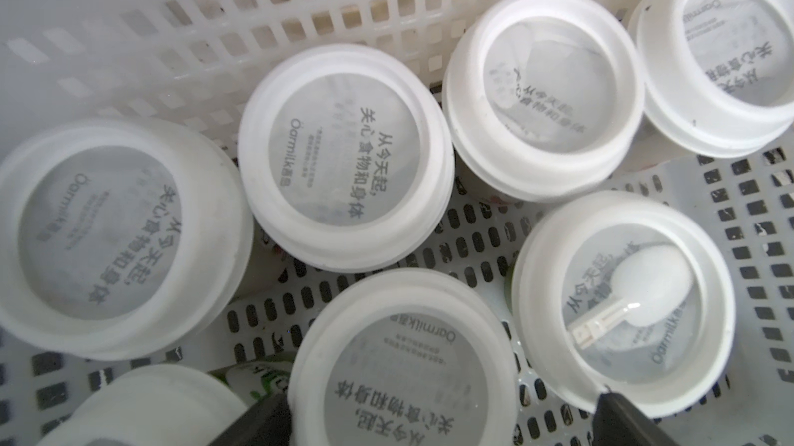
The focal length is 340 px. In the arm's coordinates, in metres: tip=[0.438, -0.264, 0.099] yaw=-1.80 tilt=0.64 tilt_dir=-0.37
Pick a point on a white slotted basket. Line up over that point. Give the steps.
White slotted basket: pixel (131, 24)
Spot straight below the gripper: (444, 406)
Gap right in the picture: about -0.094 m
Gap up in the picture: about 0.105 m
Picture right, in the arm's axes = (cos(yaw), sin(yaw)) = (cos(-1.80), sin(-1.80)) = (-0.227, -0.974)
Picture up, in the arm's axes = (-sin(yaw), cos(yaw)) = (0.974, -0.227)
Move = gap right * picture right + gap up * picture up = -0.094 * (-0.227, -0.974) + 0.105 * (0.974, -0.227) = (0.124, 0.068) m
Goal = tip + move = (0.438, -0.264) + (0.124, 0.068) = (0.562, -0.196) m
Distance to move = sqrt(0.124^2 + 0.068^2) = 0.141 m
Lined up to begin with (within 0.02 m)? 0.141 >= 0.02, so no
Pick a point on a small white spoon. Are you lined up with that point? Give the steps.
Small white spoon: pixel (653, 277)
Spot straight below the gripper: (444, 406)
Gap right in the picture: about 0.071 m
Gap up in the picture: about 0.035 m
Picture right, in the arm's axes = (cos(yaw), sin(yaw)) = (cos(-1.80), sin(-1.80)) = (-0.227, -0.974)
Picture up, in the arm's axes = (-sin(yaw), cos(yaw)) = (0.974, -0.227)
Move = gap right * picture right + gap up * picture up = 0.071 * (-0.227, -0.974) + 0.035 * (0.974, -0.227) = (0.018, -0.077) m
Goal = tip + move = (0.438, -0.264) + (0.018, -0.077) = (0.456, -0.341) m
Distance to move = sqrt(0.018^2 + (-0.077)^2) = 0.079 m
Lined up (within 0.02 m)? 0.079 >= 0.02, so no
